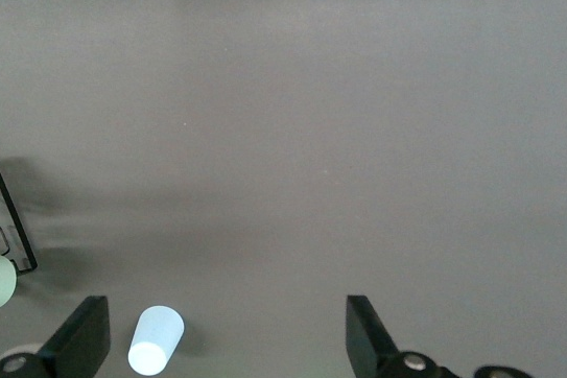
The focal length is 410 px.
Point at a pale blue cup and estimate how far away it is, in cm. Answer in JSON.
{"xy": [156, 339], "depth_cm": 58.9}
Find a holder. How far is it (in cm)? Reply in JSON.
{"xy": [4, 213], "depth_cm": 62.9}
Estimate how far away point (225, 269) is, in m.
0.637
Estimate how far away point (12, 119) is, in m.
0.592
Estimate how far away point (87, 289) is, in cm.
65.5
